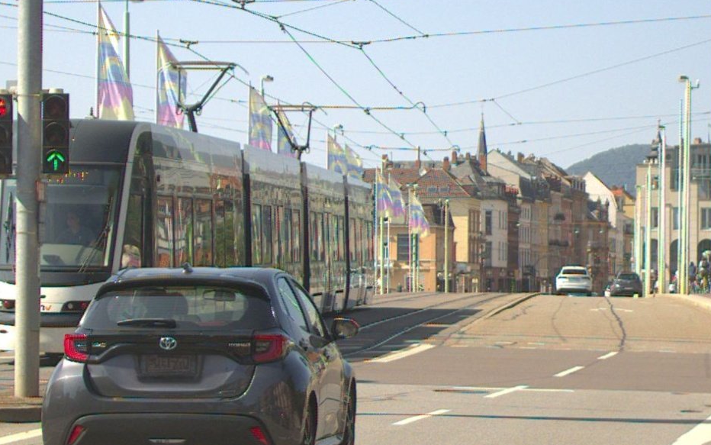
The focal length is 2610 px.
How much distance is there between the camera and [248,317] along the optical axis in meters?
16.5

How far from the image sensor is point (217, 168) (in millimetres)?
42558

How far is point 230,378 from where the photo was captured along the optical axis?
53.4 feet

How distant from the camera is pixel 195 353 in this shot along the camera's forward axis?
16.2 m

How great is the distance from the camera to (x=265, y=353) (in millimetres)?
16273

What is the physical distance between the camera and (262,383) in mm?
16296

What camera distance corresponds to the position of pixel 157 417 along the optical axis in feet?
53.3

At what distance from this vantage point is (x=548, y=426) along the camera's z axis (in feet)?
83.9
